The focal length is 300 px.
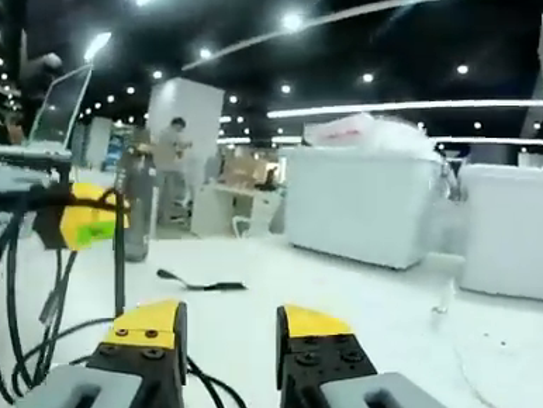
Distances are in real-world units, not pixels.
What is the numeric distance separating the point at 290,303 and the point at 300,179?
16.76 inches

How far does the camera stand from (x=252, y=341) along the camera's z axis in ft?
0.993

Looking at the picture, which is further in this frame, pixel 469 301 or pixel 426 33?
pixel 426 33

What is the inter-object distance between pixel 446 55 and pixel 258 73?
307.0cm

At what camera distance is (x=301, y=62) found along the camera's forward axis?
13.485 feet

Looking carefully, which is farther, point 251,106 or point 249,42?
point 251,106

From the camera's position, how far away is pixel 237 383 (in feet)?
0.730

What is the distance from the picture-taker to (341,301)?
447 mm

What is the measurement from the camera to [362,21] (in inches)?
113.68

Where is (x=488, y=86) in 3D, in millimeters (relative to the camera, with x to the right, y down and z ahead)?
(3440, -1618, 3426)

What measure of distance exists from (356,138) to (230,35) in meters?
3.641

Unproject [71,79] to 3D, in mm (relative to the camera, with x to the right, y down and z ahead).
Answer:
(-579, -346, 661)

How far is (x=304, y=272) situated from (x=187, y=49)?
4.468m

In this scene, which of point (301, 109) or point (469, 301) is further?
point (301, 109)

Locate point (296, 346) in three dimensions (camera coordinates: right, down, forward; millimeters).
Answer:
(8, 44, 84)

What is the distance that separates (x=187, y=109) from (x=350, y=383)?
18.198 ft

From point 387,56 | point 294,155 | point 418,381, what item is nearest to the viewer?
point 418,381

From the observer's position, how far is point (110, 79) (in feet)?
14.965

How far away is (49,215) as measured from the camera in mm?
163

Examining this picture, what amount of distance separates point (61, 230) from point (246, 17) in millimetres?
3732

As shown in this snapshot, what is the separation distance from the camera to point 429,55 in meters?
3.192

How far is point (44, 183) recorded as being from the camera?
180mm

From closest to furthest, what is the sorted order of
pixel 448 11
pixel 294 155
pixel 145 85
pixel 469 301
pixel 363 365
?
pixel 363 365, pixel 469 301, pixel 294 155, pixel 448 11, pixel 145 85
